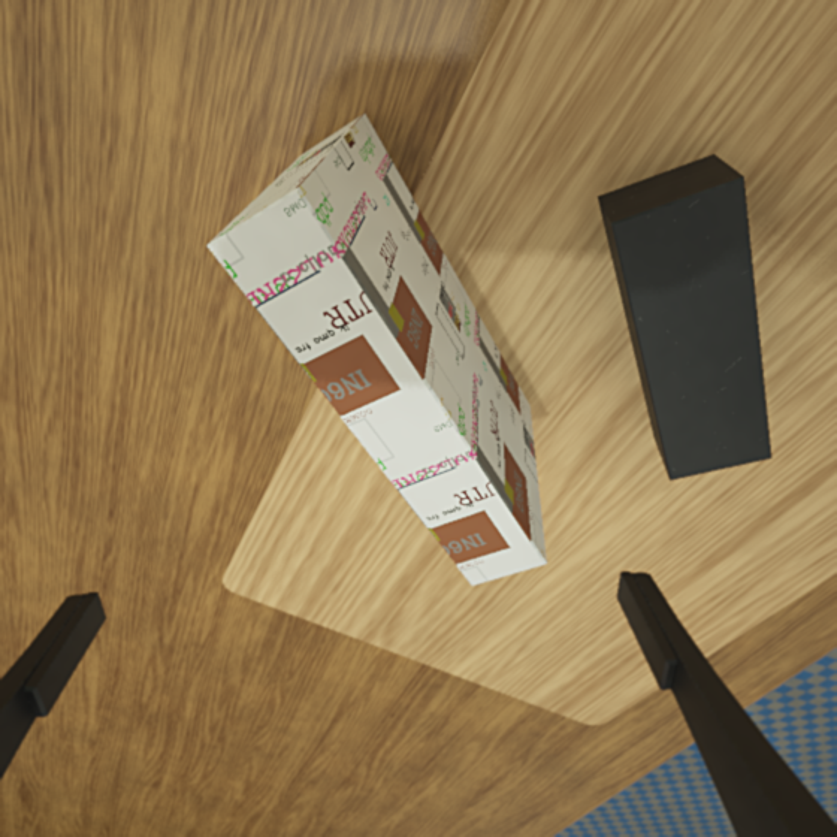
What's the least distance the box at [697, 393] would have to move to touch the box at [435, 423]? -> 2 in
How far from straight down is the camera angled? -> 37°
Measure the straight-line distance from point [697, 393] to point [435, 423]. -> 5 in
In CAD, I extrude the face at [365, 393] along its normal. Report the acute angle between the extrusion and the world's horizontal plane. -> 90°
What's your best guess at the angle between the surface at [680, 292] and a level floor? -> 0°
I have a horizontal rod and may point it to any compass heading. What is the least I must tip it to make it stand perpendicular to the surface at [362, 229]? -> 0°
